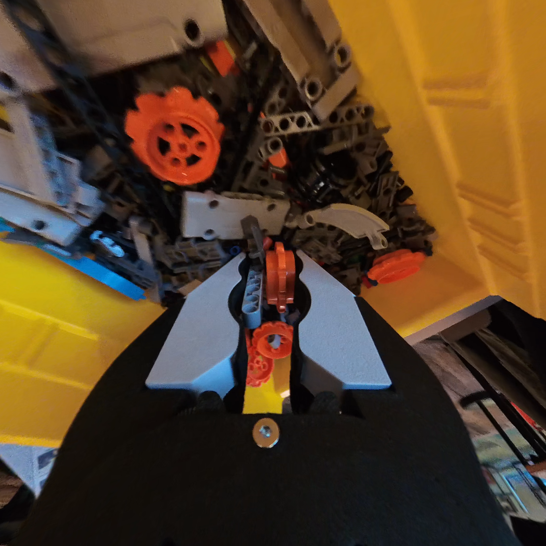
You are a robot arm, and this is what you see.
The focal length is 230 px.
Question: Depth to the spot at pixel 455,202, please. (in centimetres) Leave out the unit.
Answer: 11.2

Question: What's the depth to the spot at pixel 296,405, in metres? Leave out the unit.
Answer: 0.214

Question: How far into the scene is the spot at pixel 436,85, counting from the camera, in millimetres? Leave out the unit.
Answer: 72

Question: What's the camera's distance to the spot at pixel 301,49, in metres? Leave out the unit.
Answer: 0.090

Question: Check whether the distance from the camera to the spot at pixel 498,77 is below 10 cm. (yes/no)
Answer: yes

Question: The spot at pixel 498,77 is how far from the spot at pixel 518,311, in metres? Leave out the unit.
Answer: 0.398

